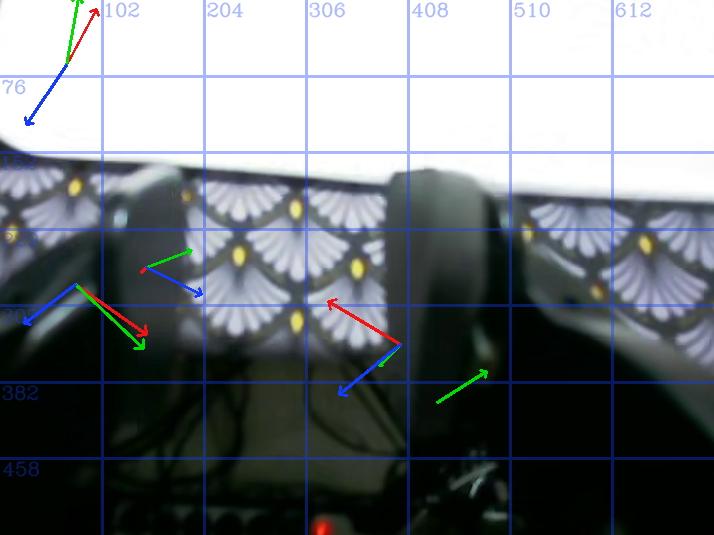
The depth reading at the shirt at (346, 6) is 23.5 centimetres.
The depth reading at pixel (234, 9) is 23.0 centimetres.
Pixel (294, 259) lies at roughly 20.6 centimetres from the camera.
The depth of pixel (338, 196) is 21.4 centimetres.
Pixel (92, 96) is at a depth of 21.5 centimetres.
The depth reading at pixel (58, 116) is 21.1 centimetres.
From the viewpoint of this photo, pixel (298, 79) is 22.5 centimetres away.
